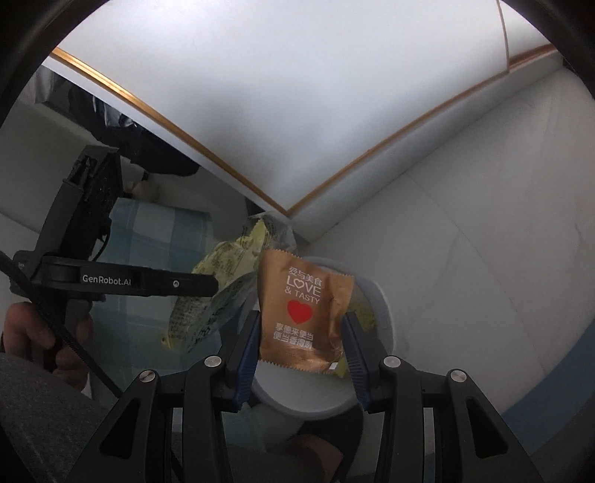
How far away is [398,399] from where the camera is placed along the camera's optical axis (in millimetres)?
54

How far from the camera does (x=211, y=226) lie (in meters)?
0.426

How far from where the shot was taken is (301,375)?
0.308 metres

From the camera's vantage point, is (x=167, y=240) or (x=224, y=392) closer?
(x=224, y=392)

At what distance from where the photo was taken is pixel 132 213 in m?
0.296

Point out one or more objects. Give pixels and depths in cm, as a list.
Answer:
- white bin (379, 297): 19.2 cm
- brown sachet (303, 316): 10.6 cm

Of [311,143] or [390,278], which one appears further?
[390,278]

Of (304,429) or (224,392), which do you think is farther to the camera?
(304,429)

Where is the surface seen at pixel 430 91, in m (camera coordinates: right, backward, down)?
(0.248, -0.308, -0.326)

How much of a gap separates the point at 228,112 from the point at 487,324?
503 millimetres

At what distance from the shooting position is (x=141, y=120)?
20.0 centimetres

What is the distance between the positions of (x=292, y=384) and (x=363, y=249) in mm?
294

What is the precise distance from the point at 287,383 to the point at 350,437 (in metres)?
0.182

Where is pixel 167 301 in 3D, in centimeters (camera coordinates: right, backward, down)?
(-19.4, -28.4, 6.2)

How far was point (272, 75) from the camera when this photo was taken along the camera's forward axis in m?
0.231

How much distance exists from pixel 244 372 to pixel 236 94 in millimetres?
311

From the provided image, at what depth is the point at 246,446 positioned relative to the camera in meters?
0.222

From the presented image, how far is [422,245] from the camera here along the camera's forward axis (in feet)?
1.263
